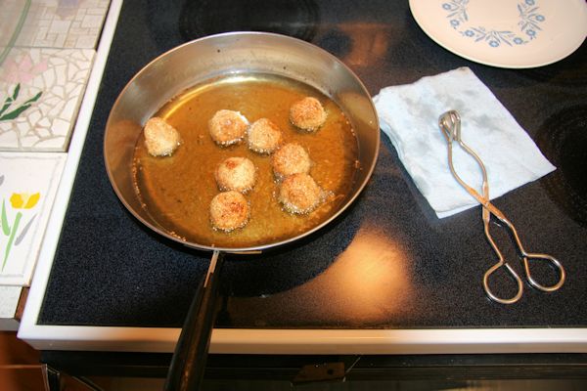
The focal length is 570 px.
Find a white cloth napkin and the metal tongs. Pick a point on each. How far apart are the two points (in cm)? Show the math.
White cloth napkin: pixel (475, 132), depth ≈ 64.2 cm
Metal tongs: pixel (489, 210), depth ≈ 58.7 cm
Offset across the image ≈ 8.7 cm
Depth offset = 64.2 − 58.7 = 5.5 cm
Total distance = √(offset across the image² + depth offset²) = √(8.7² + 5.5²) = 10.3 cm
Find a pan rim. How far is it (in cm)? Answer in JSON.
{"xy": [269, 242], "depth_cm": 56.1}
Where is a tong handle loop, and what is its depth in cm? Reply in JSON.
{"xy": [551, 263], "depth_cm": 56.8}
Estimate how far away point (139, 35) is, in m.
0.74
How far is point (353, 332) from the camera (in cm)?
52.2
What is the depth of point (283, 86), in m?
0.68
